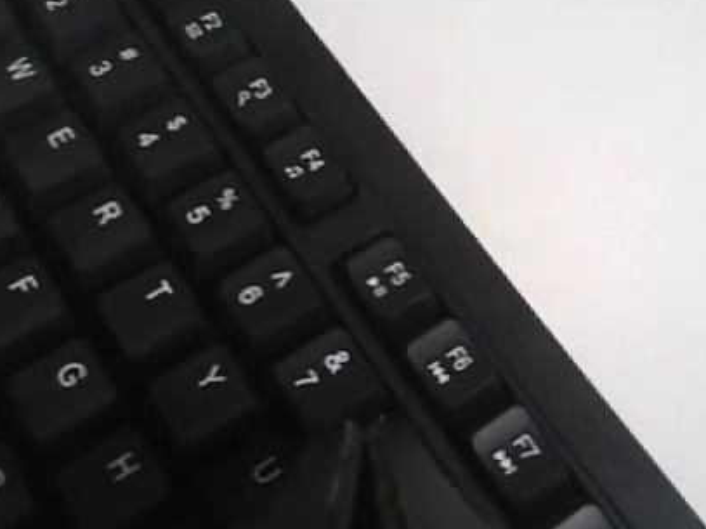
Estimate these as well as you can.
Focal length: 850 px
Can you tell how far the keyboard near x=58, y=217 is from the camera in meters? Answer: I'd say 0.156 m.
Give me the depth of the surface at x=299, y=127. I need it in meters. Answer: Approximately 0.167 m.
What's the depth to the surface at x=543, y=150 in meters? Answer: 0.189 m.
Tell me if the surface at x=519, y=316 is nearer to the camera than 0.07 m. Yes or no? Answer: no
